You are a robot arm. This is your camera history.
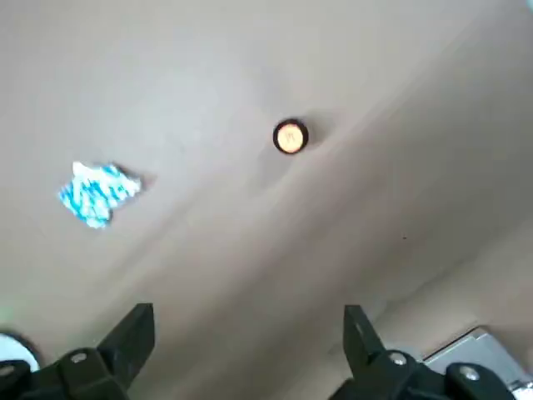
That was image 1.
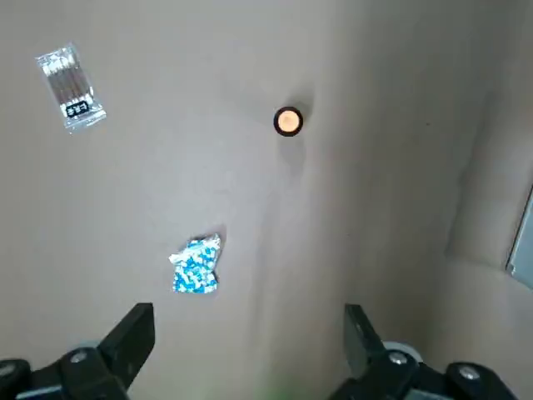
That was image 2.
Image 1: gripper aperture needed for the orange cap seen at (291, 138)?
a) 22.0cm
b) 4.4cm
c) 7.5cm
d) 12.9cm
b) 4.4cm
